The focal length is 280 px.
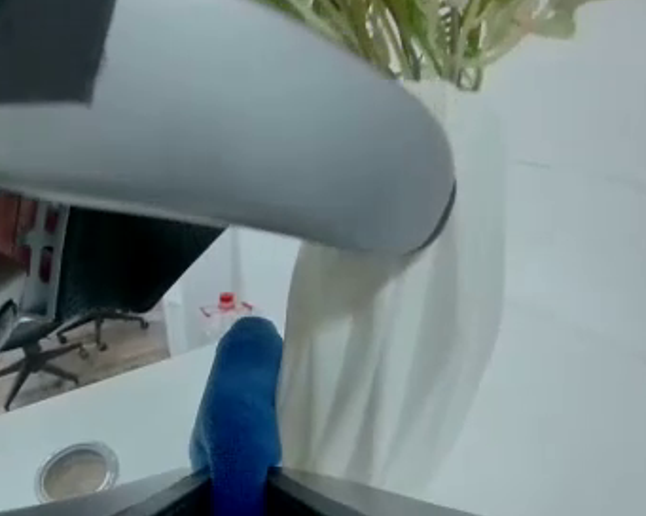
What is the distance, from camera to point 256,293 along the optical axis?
4.461ft

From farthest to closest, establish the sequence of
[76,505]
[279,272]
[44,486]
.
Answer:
1. [279,272]
2. [44,486]
3. [76,505]

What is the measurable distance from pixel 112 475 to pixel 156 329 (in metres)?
2.05

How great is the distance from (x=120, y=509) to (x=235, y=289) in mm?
1475

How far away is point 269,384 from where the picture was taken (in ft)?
0.32

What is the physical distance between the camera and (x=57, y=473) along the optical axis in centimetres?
12.3

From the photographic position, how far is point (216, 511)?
0.06 m

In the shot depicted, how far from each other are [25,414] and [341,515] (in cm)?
33.2

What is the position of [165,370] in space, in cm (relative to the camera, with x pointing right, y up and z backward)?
(-17.6, -12.4, -27.2)

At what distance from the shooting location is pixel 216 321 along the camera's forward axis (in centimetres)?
119.6

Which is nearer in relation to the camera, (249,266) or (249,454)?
(249,454)

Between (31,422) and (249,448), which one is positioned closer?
(249,448)

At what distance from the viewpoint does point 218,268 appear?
1369 millimetres

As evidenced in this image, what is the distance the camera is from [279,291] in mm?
1249

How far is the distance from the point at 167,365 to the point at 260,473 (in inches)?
10.60

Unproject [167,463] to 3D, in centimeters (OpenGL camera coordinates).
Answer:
(-11.7, -16.1, -16.4)

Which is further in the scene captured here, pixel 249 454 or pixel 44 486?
pixel 44 486

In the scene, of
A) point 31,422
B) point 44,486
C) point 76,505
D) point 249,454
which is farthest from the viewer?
point 31,422

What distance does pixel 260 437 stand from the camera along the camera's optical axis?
0.08 m

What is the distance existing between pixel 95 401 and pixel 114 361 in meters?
1.79

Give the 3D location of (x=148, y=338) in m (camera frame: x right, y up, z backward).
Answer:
(-1.237, -0.546, -1.733)

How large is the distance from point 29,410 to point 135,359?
5.643 feet

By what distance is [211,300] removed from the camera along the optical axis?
1354 mm
